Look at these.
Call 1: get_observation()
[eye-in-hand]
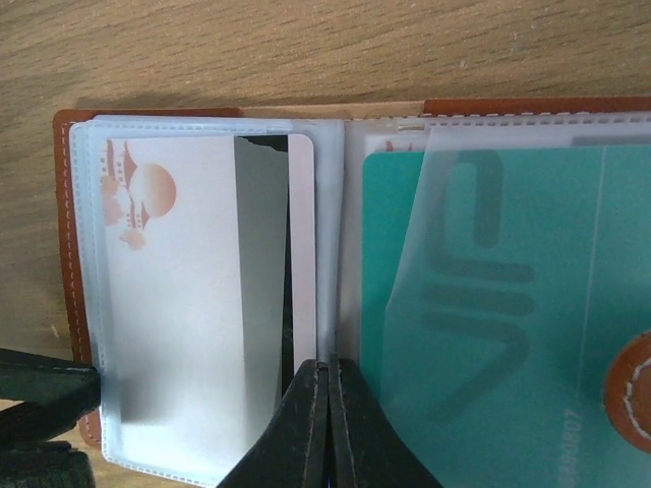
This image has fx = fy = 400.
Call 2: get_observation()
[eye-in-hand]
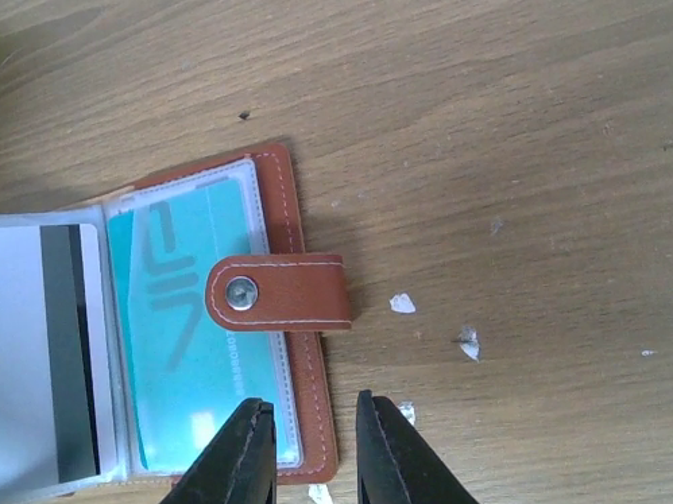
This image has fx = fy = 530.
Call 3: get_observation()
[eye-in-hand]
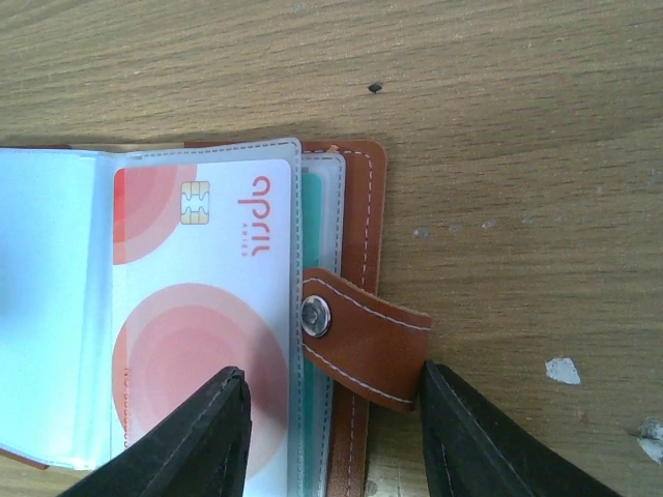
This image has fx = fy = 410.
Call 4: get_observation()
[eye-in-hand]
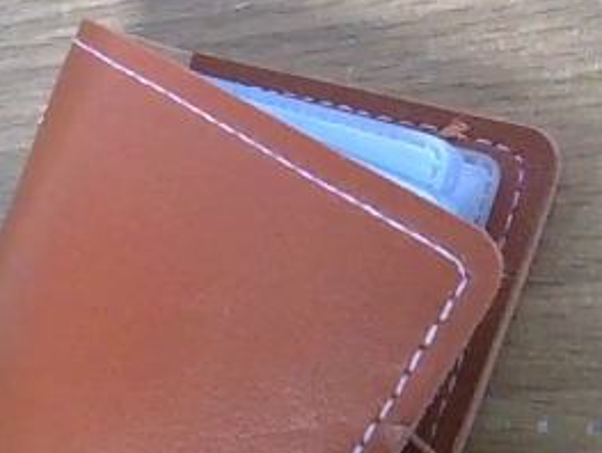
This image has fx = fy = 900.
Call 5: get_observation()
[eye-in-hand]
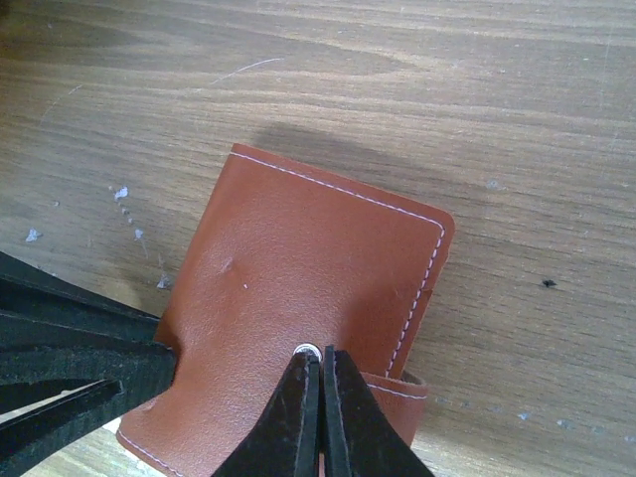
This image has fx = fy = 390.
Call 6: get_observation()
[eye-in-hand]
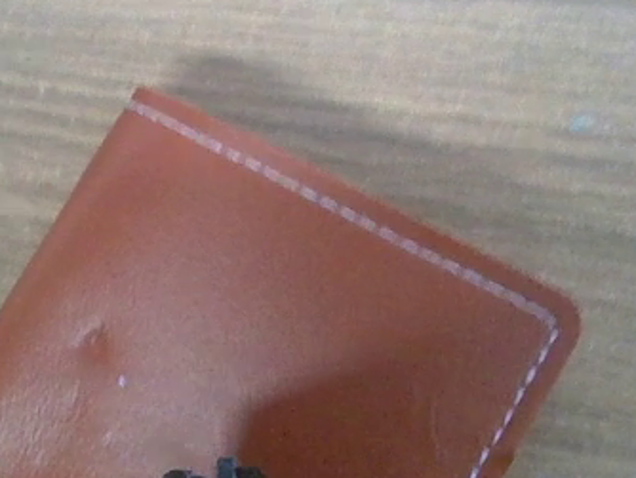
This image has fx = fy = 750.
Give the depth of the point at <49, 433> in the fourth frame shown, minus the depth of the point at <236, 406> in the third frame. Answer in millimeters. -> 22mm.
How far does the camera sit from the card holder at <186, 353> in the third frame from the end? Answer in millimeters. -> 102mm.
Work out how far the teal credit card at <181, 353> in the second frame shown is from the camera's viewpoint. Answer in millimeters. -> 165mm.
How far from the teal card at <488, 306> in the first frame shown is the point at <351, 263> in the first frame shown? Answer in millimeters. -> 30mm.
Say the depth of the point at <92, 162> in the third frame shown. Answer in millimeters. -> 118mm.
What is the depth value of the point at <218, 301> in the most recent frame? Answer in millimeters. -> 105mm.
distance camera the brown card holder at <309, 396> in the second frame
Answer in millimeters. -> 155mm.
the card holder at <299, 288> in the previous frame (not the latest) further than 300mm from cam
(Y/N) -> N.
